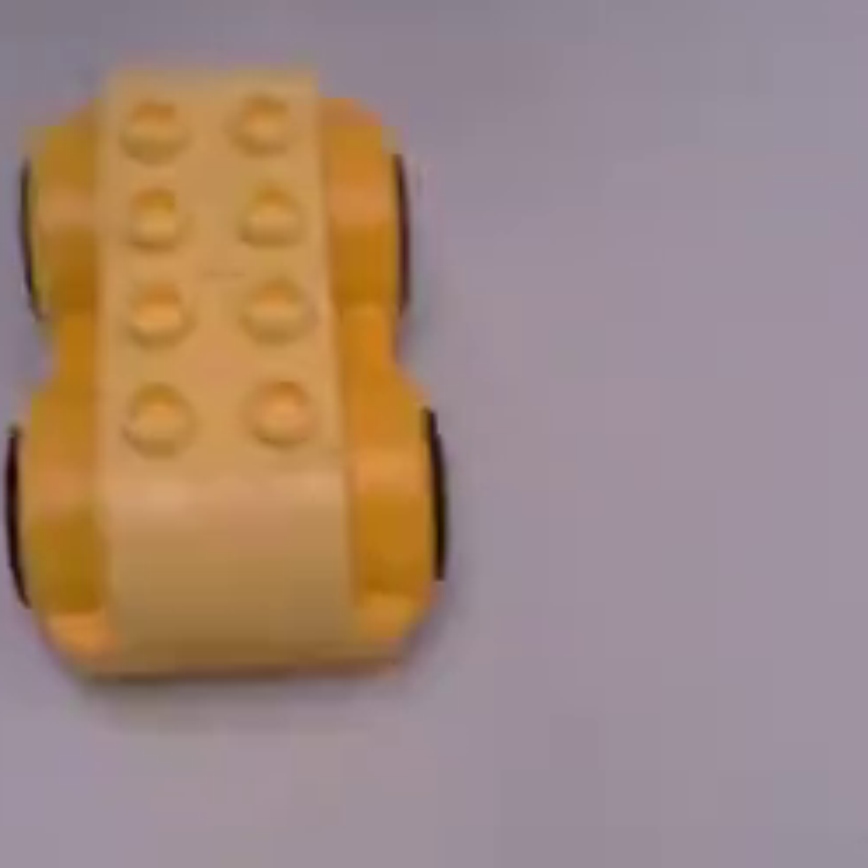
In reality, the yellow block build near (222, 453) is 0.049 meters wide.
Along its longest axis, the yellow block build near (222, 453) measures 0.089 meters.
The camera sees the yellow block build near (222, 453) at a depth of 0.180 meters.
